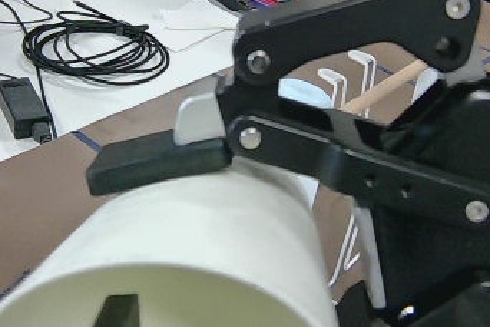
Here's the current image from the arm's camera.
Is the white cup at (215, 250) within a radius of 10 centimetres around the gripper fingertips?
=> Yes
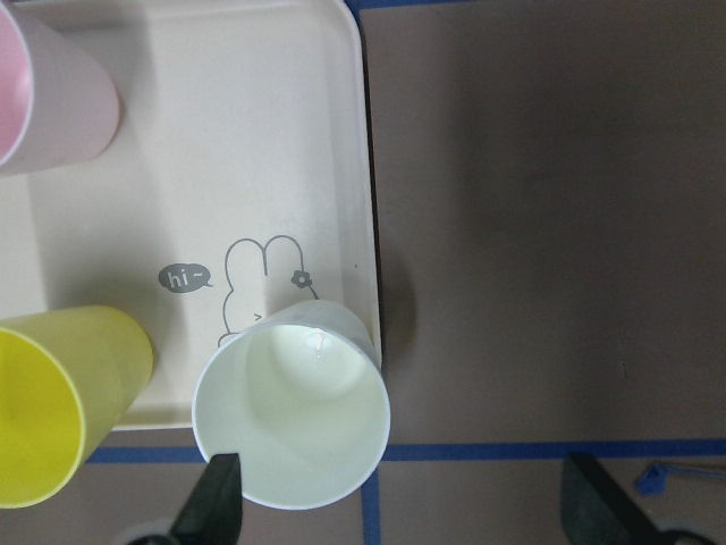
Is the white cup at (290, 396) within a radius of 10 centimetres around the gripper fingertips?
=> No
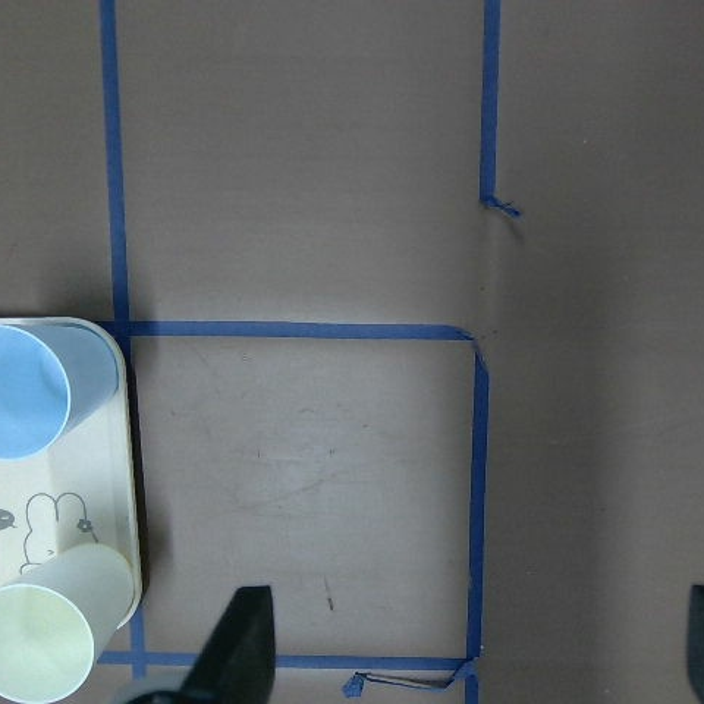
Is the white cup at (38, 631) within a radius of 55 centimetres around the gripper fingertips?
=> Yes
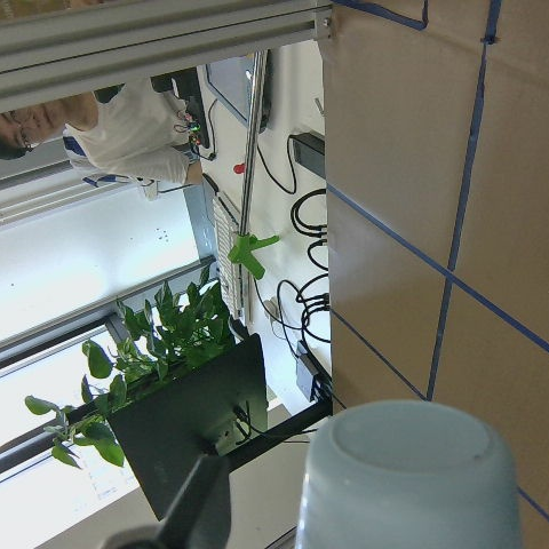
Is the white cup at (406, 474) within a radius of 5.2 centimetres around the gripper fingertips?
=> Yes
